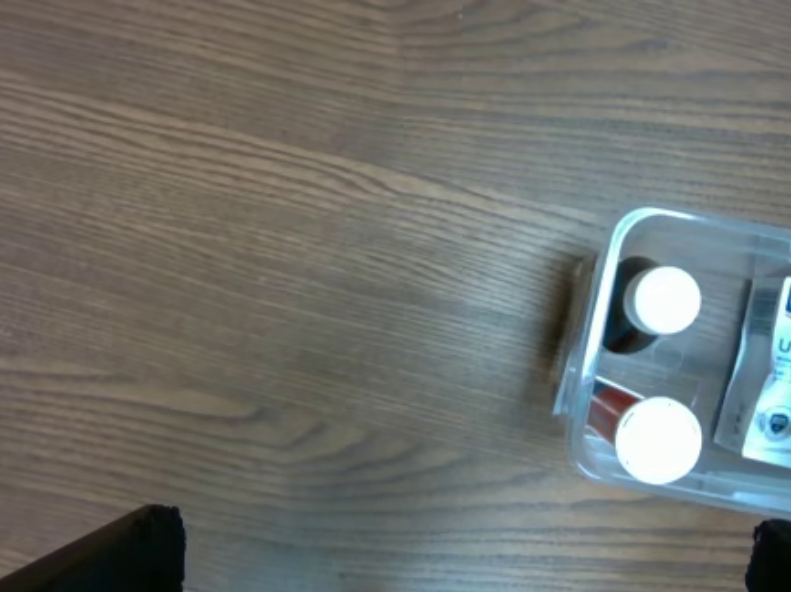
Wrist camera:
lateral offset of the white cap @ x=658, y=430 from the gripper fingers in inches? Answer: Right by 3.0 inches
How far forward, along the gripper's axis, is the white cap @ x=658, y=430 from the tips of the jaws in inches? Answer: Approx. 4.7 inches
How far do I shift left or right to line up with the container @ x=731, y=253 in inches? Answer: Right by 5.4 inches
I need the approach-axis distance from the fingertips to the container @ x=731, y=253. (in inches) Answer: Approx. 8.7 inches
